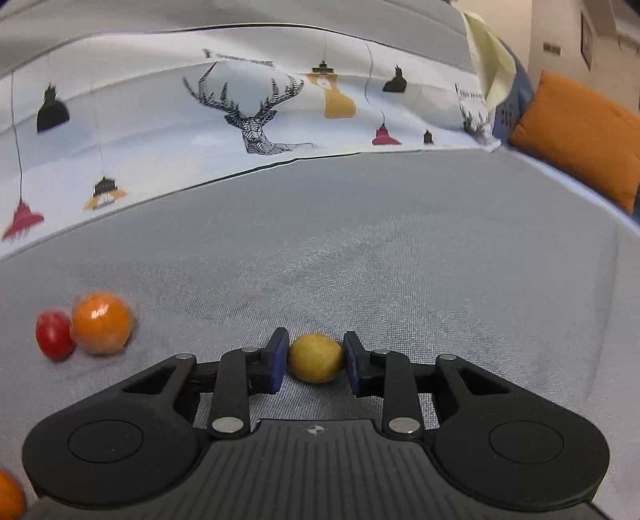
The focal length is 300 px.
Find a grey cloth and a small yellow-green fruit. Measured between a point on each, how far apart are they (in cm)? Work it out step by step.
Grey cloth: at (400, 260), depth ≈ 22.2 cm
Small yellow-green fruit: at (316, 357), depth ≈ 12.2 cm
Gap across the image ≈ 7.7 cm
Depth gap = 22.2 − 12.2 = 10.0 cm
Distance = √(gap across the image² + depth gap²) = √(7.7² + 10.0²) = 12.6 cm
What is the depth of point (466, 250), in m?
0.241
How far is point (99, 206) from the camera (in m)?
0.280
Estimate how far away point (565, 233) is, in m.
0.300
